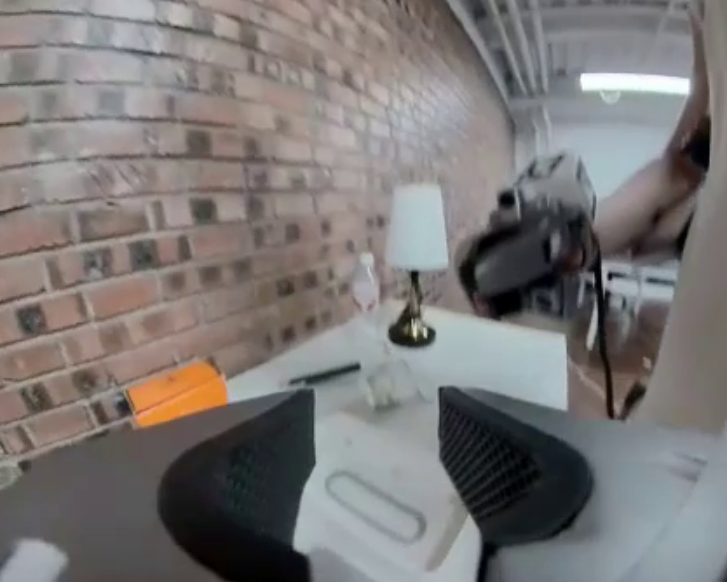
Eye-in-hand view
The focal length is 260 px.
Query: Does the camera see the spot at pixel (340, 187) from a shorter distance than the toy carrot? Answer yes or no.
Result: I can't spot any toy carrot.
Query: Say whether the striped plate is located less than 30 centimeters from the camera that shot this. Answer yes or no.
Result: I can't see the striped plate here.
Query: Which one is more in the foreground, the spot at pixel (288, 192) or the orange box?
Result: Pretty sure it's the orange box.
